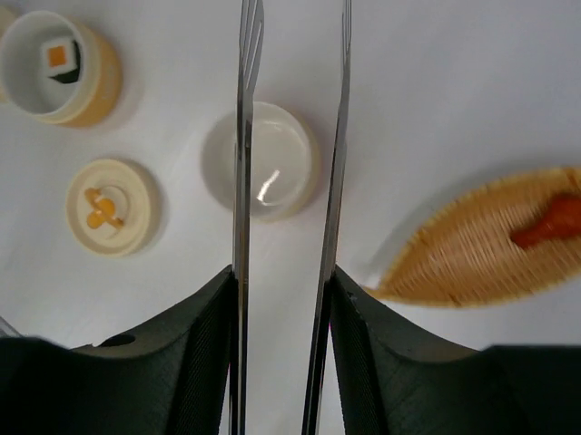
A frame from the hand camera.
Prompt: Someone who gets it wrong says the cream round lid seen at (x=112, y=197) is on which side of the gripper in the camera view, right or left?
Response: Right.

Prompt: Once the photo is flipped top to bottom, which side of the frame holds the orange leaf-shaped dish seen at (x=460, y=260), right or left?
Response: Right.

Prompt: During a right-to-left gripper sweep in the camera's view, is the cream round lid seen at (x=112, y=197) reached before or after the gripper's present spot?
Response: After.

